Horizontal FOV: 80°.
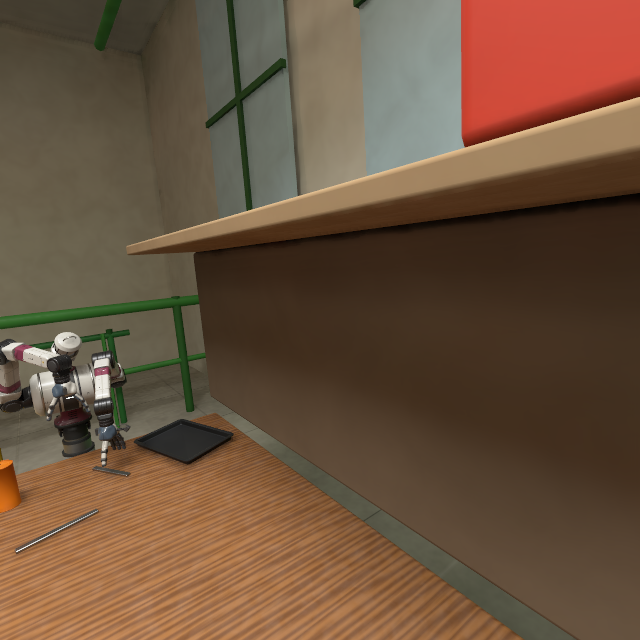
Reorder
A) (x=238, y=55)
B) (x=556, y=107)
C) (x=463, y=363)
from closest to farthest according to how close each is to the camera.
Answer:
(x=556, y=107) < (x=463, y=363) < (x=238, y=55)

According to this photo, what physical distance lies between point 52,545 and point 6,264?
5.698 metres

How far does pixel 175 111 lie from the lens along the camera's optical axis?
541.0 centimetres

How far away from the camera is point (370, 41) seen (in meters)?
2.353

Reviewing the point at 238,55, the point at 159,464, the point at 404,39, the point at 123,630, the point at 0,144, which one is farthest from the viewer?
the point at 0,144

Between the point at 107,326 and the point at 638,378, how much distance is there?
6.981 metres

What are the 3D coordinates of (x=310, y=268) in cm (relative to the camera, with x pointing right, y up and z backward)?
(-3.3, 18.0, -132.8)

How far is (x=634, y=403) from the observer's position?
64.8cm

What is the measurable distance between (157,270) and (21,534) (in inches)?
230.46

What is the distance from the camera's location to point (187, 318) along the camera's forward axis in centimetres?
644.3

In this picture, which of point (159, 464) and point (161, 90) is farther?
point (161, 90)

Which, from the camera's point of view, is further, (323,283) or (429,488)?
(323,283)

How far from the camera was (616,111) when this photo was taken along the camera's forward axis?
329 mm

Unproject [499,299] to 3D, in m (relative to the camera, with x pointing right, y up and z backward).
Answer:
(0.382, 0.044, -0.807)

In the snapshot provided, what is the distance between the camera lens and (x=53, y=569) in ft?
3.959

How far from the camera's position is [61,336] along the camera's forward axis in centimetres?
195.8

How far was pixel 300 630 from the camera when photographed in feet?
3.135

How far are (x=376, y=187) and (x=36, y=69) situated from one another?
7268 mm

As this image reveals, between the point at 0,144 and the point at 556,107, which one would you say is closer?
the point at 556,107

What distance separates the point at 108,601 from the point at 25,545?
47.2 centimetres

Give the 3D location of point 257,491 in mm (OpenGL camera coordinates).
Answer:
(-253, -695, -1539)

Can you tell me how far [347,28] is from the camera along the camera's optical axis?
2.640 m

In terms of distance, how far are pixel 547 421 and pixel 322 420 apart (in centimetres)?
80.9
